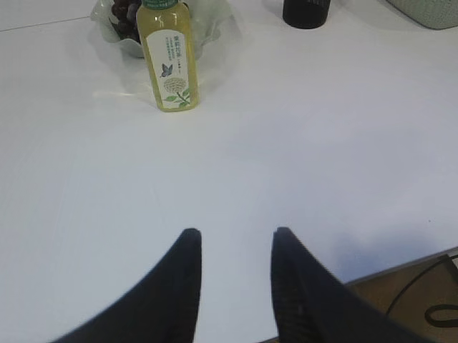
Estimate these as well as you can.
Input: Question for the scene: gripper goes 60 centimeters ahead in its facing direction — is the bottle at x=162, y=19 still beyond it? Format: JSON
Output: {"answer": false}
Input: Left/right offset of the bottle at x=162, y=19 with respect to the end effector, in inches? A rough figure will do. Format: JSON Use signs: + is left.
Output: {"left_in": 3}
